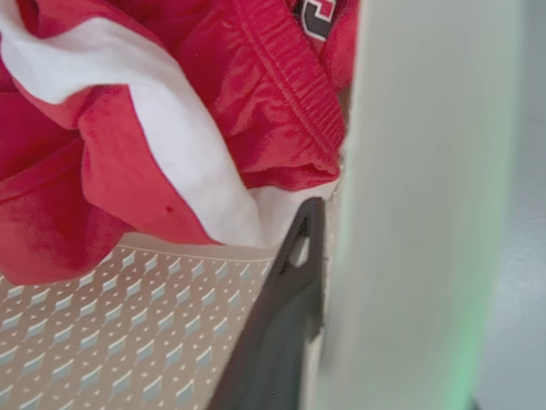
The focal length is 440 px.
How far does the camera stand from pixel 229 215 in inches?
6.43

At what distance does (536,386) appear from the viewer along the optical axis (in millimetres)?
243

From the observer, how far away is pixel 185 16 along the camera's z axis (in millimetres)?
160

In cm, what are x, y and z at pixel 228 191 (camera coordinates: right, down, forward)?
(-1.6, -0.5, 16.3)

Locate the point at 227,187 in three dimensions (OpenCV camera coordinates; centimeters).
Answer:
(-1.7, -0.7, 16.3)

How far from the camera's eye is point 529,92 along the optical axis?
0.623 ft

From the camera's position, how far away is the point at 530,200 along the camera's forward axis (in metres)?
0.209

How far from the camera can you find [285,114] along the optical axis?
17.0cm

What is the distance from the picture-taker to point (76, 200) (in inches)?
7.51

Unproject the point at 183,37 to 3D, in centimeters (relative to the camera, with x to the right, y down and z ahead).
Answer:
(-3.2, -6.1, 16.1)

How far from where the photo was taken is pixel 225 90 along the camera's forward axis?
0.167m

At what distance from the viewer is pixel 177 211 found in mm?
167
